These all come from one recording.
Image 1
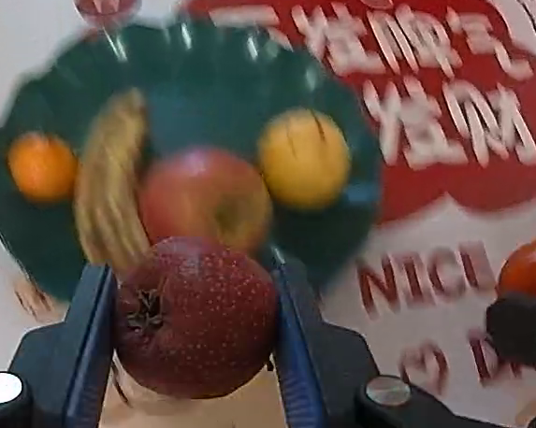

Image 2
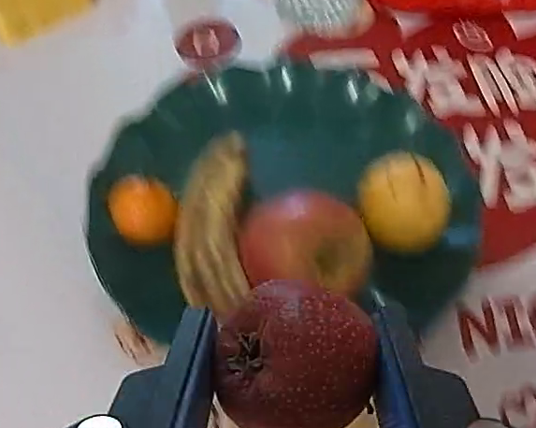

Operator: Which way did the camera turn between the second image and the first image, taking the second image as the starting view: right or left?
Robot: Right.
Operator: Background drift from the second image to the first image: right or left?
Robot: Left.
